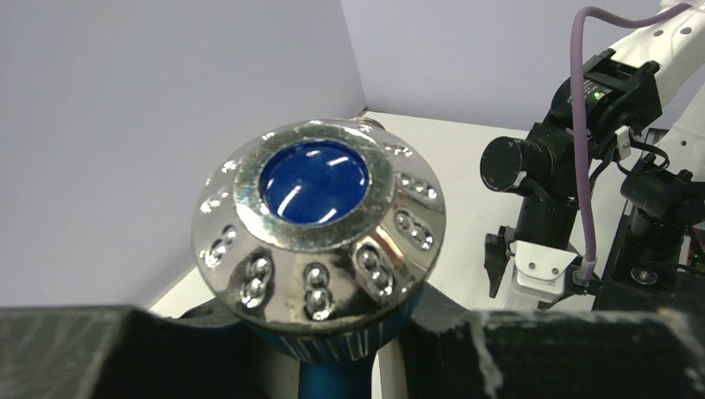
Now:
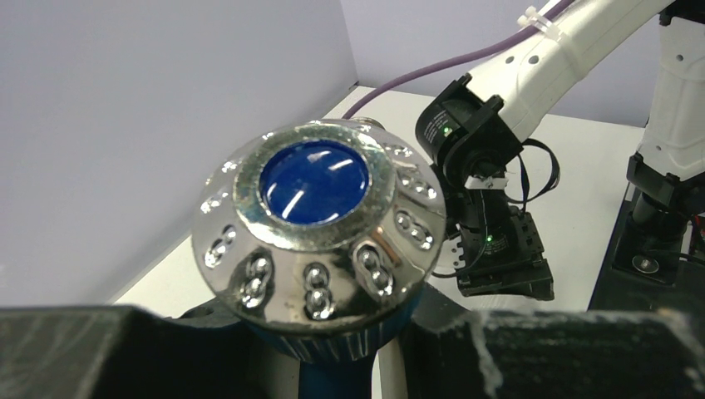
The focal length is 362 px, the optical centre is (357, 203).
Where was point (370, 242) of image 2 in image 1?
moved
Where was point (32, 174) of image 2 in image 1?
[66, 192]
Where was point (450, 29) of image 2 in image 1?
[453, 55]
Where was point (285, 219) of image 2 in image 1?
moved
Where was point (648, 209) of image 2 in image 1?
[644, 223]
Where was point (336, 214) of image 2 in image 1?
moved
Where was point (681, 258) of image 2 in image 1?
[679, 269]
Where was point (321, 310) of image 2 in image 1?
moved
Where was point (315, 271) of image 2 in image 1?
moved
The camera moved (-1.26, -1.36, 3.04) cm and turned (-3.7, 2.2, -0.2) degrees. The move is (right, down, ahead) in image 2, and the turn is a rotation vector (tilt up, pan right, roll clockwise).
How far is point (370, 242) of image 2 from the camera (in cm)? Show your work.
Same point in image 1: it moved, so can't triangulate
Depth by eye ~ 6.3 cm
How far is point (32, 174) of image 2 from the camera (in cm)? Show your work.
Same point in image 1: (66, 192)
Lens distortion: small
With the camera's turn undone = (66, 192) rotated by (3.7, -2.2, 0.2) degrees = (41, 167)
Shift in x = 41 - 32 = 9 px, too small to triangulate
Depth by eye ~ 54.6 cm
